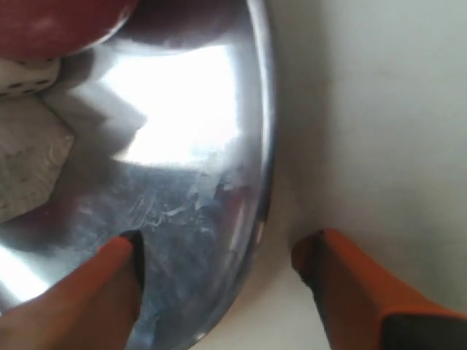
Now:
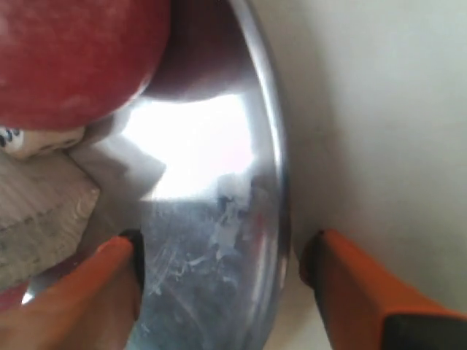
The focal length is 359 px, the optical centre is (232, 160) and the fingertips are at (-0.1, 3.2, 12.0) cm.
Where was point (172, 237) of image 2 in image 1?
[150, 187]
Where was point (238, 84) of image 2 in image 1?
[230, 34]
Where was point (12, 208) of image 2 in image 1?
out of view
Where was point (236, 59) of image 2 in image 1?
[228, 4]
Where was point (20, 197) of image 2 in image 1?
out of view
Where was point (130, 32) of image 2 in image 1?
out of view
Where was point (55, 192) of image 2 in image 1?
[26, 135]
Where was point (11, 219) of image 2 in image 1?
out of view
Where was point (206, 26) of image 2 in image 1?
out of view
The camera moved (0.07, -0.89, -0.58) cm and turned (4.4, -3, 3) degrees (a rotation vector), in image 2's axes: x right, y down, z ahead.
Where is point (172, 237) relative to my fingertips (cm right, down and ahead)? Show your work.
In image 1: (150, 187)
Lens distortion: small
Corrected for the turn = (150, 187) rotated by (-4.4, 3, -3) degrees = (171, 218)
Shift in y = 218 - 237 = -19 px
Pixels from centre = 218 - 160 = 58 px
Depth = (focal length * move down - pixels from centre * move ahead) / shift = (359 * (-0.89) - 58 * (-0.58)) / (-19) = (-319.51 - (-33.64)) / (-19) = -285.87 / (-19) = 15.0 cm
Right of the camera = (x - centre x) * depth / focal length = (172 - 232) * 15.0 / 359 = -2.5 cm
Down from the camera = (y - centre y) * depth / focal length = (237 - 160) * 15.0 / 359 = 3.2 cm
Offset = (right, down, depth) - fingertips = (-2.5, 3.2, 15.0) - (-0.1, 3.2, 12.0) = (-2.4, 0.0, 3.0) cm
Is that point where the fingertips would close? no
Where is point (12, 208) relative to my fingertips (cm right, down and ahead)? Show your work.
In image 1: out of view, so can't triangulate
Depth: about 14.9 cm
Right of the camera = (x - centre x) * depth / focal length = (12 - 232) * 14.9 / 359 = -9.1 cm
Down from the camera = (y - centre y) * depth / focal length = (208 - 160) * 14.9 / 359 = 2.0 cm
Offset = (right, down, depth) - fingertips = (-9.1, 2.0, 14.9) - (-0.1, 3.2, 12.0) = (-9.0, -1.2, 2.9) cm
Is that point where the fingertips would close? no
